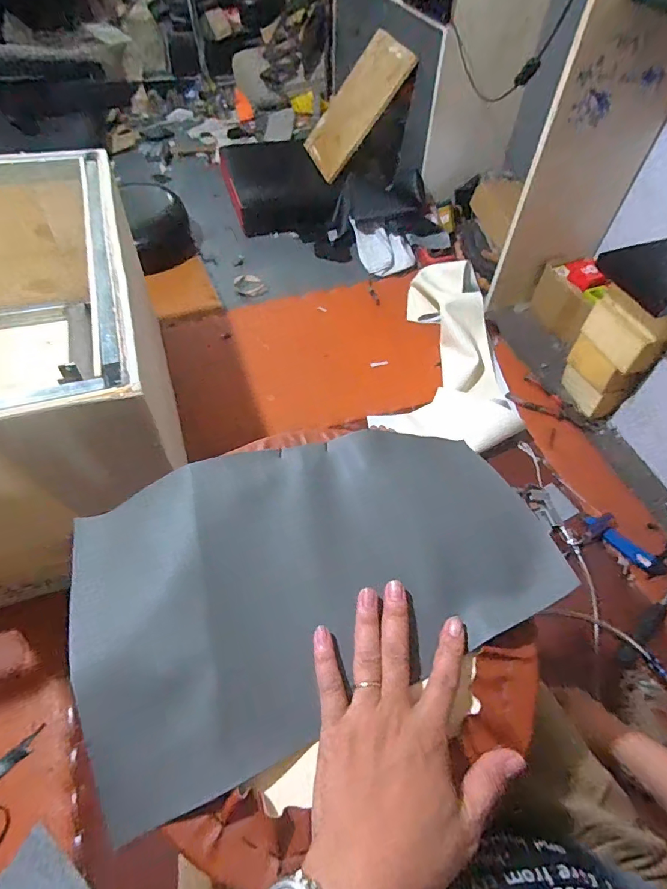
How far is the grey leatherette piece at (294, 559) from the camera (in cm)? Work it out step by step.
Opposite edges: (89, 763), (543, 523)
True size ≈ 42.8 cm
Apparent size = √((543 - 89)² + (763 - 523)²) = 514 px
Focal length ≈ 440 px
Distance = focal length · true size / apparent size = 440 · 42.8 / 514 = 36.6 cm
